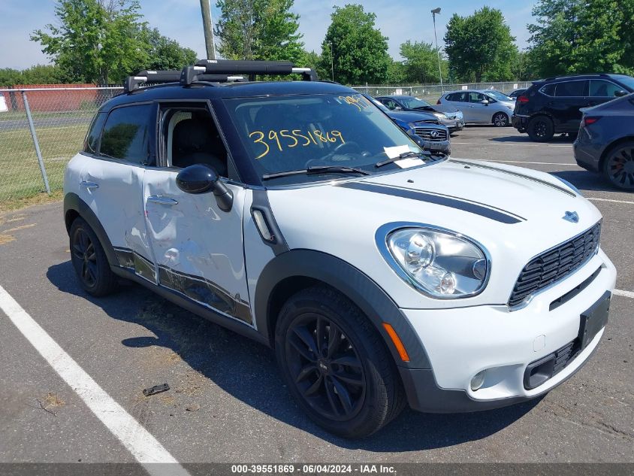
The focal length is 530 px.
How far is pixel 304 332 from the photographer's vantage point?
2.68 m

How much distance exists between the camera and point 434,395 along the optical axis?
7.43 feet

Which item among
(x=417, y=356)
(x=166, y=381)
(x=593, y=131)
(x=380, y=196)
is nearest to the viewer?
(x=417, y=356)

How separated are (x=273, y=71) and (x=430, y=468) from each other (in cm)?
306

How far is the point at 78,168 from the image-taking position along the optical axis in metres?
4.60

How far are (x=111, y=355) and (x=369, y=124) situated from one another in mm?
2408

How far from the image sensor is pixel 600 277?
2.75 m

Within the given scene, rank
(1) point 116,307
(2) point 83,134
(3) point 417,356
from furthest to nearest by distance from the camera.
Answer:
(2) point 83,134 → (1) point 116,307 → (3) point 417,356

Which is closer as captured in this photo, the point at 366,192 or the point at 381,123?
the point at 366,192

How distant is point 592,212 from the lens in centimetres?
290

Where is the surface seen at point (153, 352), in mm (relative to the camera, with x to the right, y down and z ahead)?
(-1150, 804, 3731)

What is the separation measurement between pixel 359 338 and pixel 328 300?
0.23 meters

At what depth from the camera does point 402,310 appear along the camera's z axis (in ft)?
7.29

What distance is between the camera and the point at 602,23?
35.0m

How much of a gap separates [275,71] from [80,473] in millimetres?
3037

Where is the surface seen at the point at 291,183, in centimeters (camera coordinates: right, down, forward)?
(-14, -30, 287)

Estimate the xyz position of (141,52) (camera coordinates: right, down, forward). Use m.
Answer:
(-12.44, -13.16, 37.57)

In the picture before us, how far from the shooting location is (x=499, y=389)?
229 centimetres

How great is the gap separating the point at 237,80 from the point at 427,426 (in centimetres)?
304

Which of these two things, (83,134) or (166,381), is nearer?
(166,381)

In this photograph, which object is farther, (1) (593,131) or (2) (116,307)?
(1) (593,131)

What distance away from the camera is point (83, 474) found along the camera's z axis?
254cm

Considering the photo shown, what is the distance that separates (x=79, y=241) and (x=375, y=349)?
3.53m
